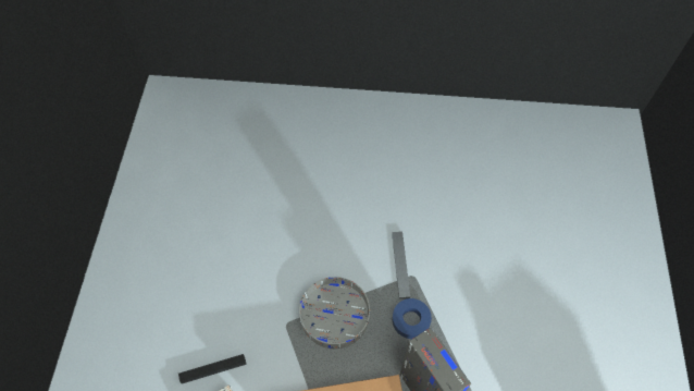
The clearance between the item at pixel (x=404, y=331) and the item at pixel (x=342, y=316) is 4.0 centimetres.
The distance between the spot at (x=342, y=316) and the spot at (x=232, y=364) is 20.4 centimetres.
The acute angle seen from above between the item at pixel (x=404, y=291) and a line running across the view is 86°.
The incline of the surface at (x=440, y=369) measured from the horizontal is 0°.
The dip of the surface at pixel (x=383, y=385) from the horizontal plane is 0°.
